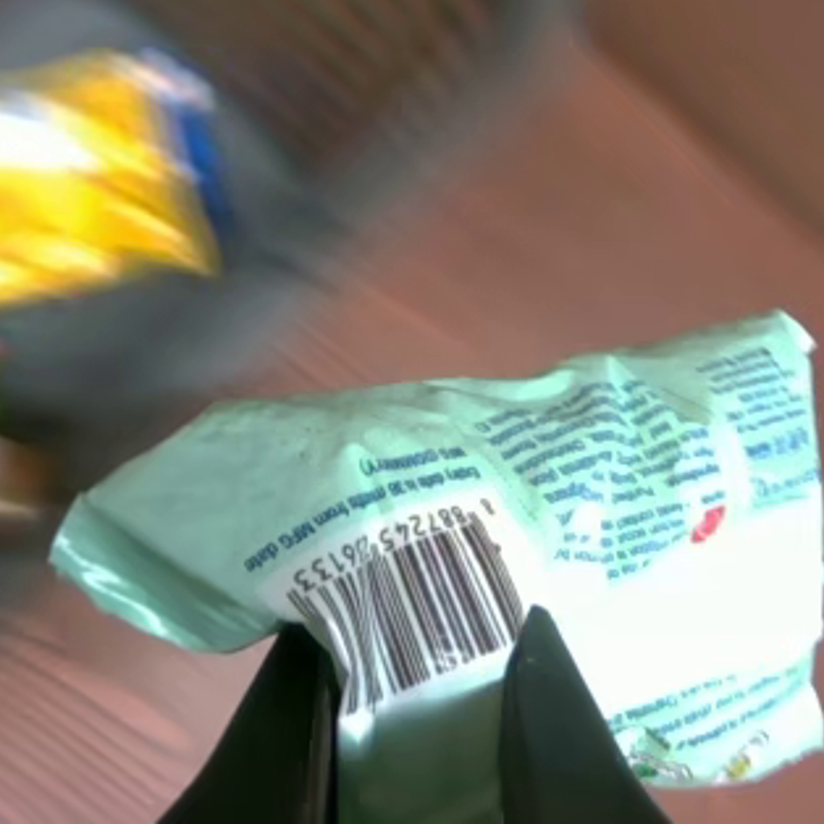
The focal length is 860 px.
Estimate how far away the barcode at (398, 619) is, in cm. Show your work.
Actual size ~ 1.8 cm
Opposite edges: (333, 647), (507, 573)
Apparent size = sqrt((507 - 333)**2 + (647 - 573)**2) = 189 px
Distance = focal length * actual size / apparent size = 860 * 1.8 / 189 = 8.2 cm
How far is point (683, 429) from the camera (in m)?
0.099
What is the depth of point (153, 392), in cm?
46.6
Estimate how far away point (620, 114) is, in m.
0.634
